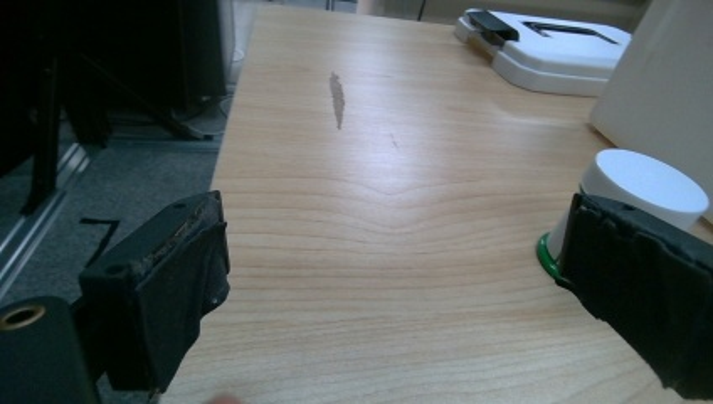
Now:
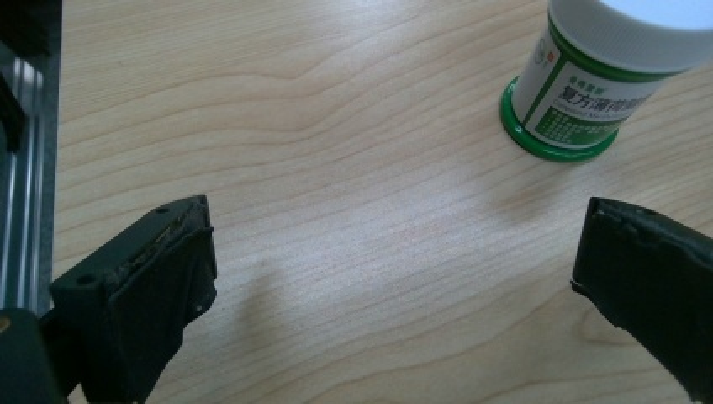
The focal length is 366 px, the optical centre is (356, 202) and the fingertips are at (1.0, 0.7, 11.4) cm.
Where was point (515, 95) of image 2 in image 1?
[549, 243]
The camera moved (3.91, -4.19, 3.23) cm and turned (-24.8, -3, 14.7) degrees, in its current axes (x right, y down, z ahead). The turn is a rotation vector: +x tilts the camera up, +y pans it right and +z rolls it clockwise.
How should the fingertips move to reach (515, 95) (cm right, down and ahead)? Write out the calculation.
In image 1: (549, 243)
Lens distortion: small
With the camera's turn undone = (549, 243) rotated by (24.8, 3, -14.7) degrees = (574, 20)
Parallax in y = 20 - 95 = -75 px
Pixels from centre = 20 - 202 = -182 px
Depth = (focal length × move down - pixels from centre × move ahead) / parallax = (366 × (-4.19) - (-182) × 3.23) / (-75) = (-1533.54 - (-587.86)) / (-75) = -945.68 / (-75) = 12.6 cm
Right of the camera = (x - centre x) × depth / focal length = (515 - 356) × 12.6 / 366 = 5.5 cm
Down from the camera = (y - centre y) × depth / focal length = (95 - 202) × 12.6 / 366 = -3.7 cm
Offset = (right, down, depth) - fingertips = (5.5, -3.7, 12.6) - (1.0, 0.7, 11.4) = (4.5, -4.4, 1.2) cm
Between the fingers? no
